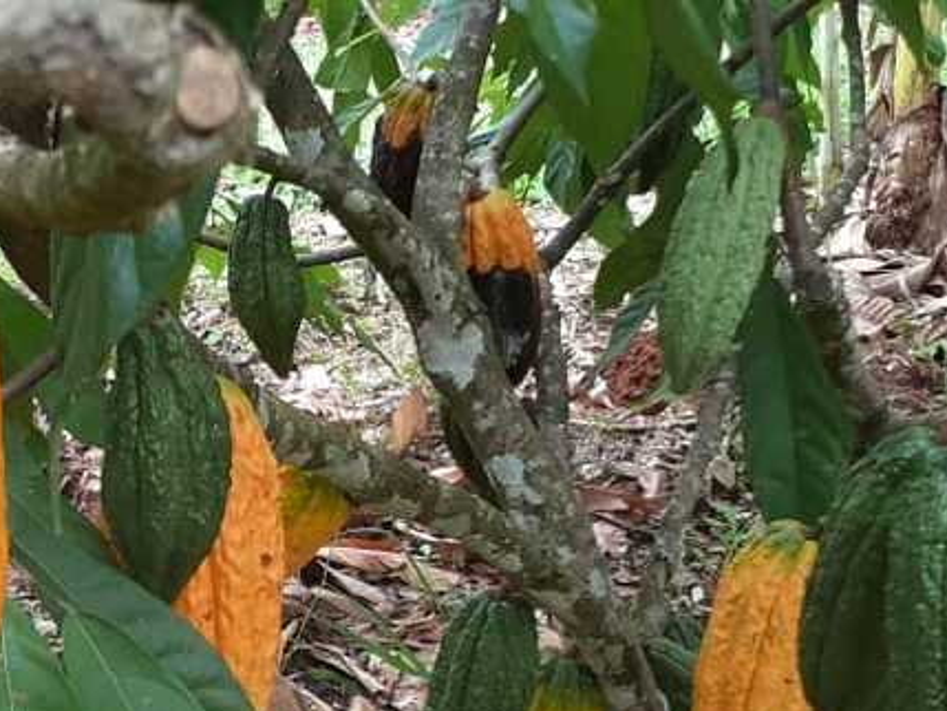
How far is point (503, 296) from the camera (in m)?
1.35
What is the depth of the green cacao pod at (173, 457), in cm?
85.7
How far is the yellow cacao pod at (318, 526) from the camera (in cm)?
127.7
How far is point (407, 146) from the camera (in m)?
1.42
